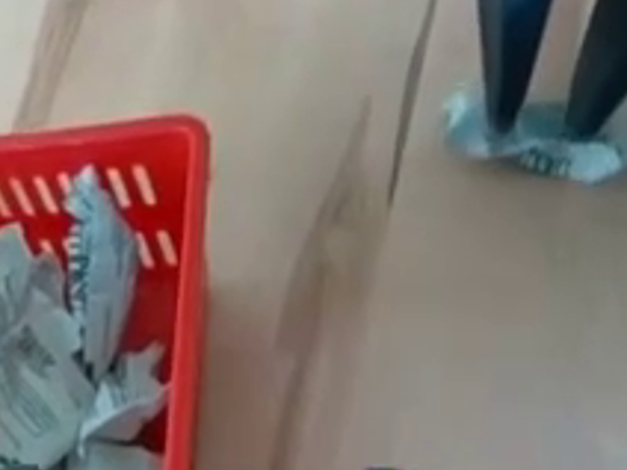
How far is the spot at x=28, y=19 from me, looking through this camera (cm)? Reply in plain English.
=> The depth of the spot at x=28, y=19 is 34.9 centimetres.
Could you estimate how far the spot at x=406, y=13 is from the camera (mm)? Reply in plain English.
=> Looking through the camera, the spot at x=406, y=13 is about 322 millimetres away.
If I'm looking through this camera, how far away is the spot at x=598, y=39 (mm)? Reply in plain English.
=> The spot at x=598, y=39 lies at roughly 271 millimetres from the camera.
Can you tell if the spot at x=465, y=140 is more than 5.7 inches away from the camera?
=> Yes
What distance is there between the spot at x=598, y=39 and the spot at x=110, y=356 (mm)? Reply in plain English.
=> In the real scene, the spot at x=598, y=39 and the spot at x=110, y=356 are separated by 149 millimetres, point to point.
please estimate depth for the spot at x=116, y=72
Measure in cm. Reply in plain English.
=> From where the picture was taken, the spot at x=116, y=72 is about 32.8 centimetres away.
